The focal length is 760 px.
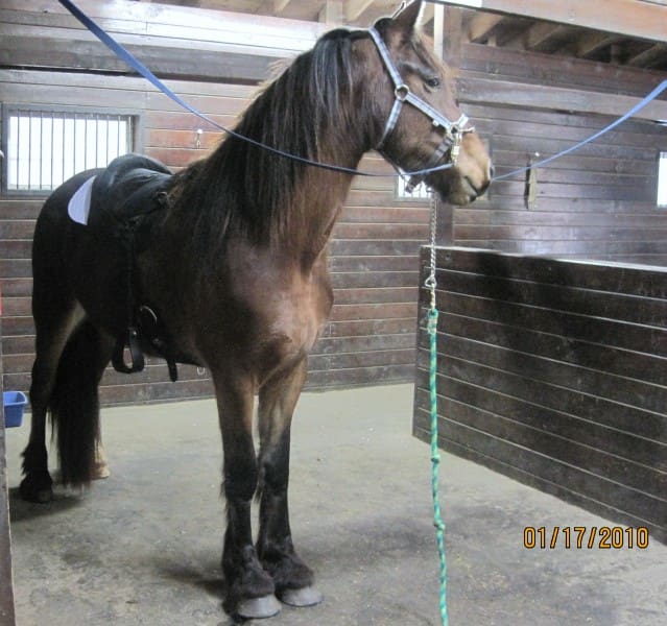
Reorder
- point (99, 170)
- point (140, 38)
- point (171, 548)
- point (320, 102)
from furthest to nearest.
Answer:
point (140, 38)
point (99, 170)
point (171, 548)
point (320, 102)

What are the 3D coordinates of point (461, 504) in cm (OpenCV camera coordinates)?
(53, 79, 311)

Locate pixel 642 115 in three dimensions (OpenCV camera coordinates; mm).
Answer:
(1889, -1209, 4625)

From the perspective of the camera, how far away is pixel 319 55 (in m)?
2.06

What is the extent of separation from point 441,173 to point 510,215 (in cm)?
396

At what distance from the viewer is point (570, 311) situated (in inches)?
121

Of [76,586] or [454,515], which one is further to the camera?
[454,515]

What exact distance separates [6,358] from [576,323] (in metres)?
3.09

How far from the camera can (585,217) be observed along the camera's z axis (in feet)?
20.4

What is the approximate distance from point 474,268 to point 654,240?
358 centimetres

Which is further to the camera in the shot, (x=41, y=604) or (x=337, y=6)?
(x=337, y=6)

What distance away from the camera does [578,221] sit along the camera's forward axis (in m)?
6.18

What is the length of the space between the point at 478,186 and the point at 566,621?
4.19ft

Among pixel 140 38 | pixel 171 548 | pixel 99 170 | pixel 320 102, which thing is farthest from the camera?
pixel 140 38

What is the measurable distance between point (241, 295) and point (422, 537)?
1230 millimetres

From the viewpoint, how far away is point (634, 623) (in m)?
2.20

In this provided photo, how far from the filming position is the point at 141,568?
249 cm

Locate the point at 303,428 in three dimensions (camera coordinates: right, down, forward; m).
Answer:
(-0.17, 0.64, 4.19)

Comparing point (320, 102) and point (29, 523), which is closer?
point (320, 102)

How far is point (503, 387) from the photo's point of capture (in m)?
3.45

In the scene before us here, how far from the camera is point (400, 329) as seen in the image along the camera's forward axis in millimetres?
5375

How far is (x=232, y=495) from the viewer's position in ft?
7.47

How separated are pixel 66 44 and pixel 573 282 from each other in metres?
2.50
